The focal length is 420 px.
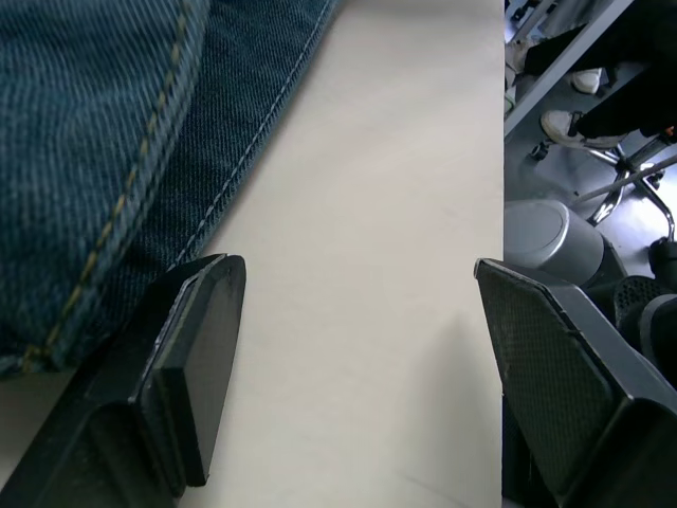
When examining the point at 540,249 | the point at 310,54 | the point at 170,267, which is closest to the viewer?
the point at 170,267

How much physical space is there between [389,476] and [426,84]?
13.7cm

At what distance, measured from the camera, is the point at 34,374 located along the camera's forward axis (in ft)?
0.220

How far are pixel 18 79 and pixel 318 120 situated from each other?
0.079m

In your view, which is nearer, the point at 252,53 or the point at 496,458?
the point at 496,458

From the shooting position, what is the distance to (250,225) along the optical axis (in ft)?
0.349

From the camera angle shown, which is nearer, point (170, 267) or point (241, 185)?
point (170, 267)

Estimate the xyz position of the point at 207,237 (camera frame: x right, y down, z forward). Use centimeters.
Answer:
(-3.0, -0.4, 9.7)

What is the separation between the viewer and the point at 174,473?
62mm

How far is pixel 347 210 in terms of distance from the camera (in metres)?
0.120

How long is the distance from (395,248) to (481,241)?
0.030 metres

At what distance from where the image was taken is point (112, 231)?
0.220 feet

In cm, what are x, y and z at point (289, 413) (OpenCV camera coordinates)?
(-1.0, 3.4, 8.9)

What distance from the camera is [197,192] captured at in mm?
97

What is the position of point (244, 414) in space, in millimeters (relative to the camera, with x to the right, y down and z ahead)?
(-19, 33, 87)

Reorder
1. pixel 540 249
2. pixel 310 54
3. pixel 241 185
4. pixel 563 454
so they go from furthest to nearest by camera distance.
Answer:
1. pixel 540 249
2. pixel 310 54
3. pixel 241 185
4. pixel 563 454

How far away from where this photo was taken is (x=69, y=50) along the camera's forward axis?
0.258 ft

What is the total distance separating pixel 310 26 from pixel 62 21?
8.4 cm

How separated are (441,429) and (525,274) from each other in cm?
4.1

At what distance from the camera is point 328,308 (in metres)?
0.104

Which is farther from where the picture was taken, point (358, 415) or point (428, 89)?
point (428, 89)

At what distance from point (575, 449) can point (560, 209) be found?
0.321 metres

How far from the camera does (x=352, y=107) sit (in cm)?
14.1
